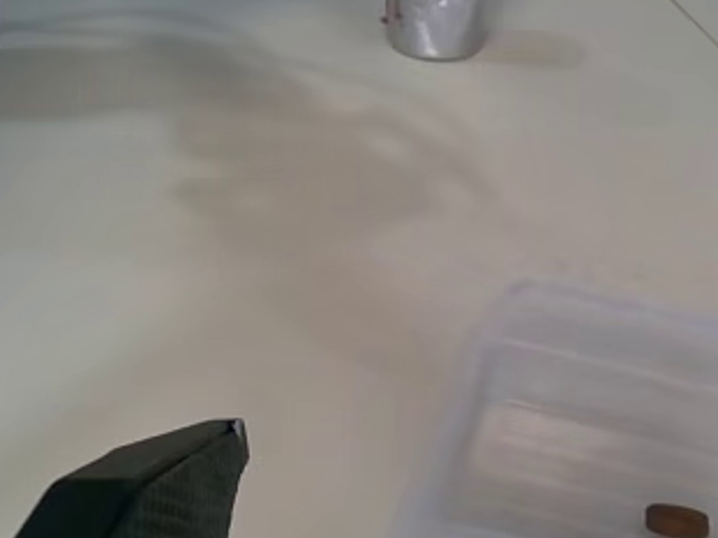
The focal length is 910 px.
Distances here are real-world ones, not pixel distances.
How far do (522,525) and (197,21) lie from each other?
1.129 ft

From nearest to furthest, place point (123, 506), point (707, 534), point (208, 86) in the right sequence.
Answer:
point (123, 506) → point (707, 534) → point (208, 86)

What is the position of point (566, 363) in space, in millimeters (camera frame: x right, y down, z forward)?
(72, 32, 308)

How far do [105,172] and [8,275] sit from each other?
71 millimetres

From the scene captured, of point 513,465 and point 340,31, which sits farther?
point 340,31

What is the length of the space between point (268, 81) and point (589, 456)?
0.851 ft

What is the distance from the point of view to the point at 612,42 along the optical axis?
0.517 m

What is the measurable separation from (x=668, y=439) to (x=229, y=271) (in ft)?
0.546

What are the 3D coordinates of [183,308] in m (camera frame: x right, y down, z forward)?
(-0.059, 0.014, 0.325)

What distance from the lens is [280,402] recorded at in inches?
11.38

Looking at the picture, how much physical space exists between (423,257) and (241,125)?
0.120 meters

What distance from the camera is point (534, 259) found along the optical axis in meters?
0.354

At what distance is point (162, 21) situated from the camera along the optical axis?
19.67 inches

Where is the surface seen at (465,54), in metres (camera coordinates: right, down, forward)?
(0.057, -0.113, 0.488)

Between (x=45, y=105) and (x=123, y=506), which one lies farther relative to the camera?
(x=45, y=105)

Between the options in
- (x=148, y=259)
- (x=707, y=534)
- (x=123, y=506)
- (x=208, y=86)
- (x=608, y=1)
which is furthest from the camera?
(x=608, y=1)

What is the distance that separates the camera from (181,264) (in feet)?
1.130

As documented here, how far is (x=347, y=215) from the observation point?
372 millimetres

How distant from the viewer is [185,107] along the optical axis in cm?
43.3

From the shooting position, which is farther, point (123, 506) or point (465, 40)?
point (465, 40)

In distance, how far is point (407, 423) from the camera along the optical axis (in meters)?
0.284

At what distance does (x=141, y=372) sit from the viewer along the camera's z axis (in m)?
0.300

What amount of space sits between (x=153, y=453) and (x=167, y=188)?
30.7 centimetres
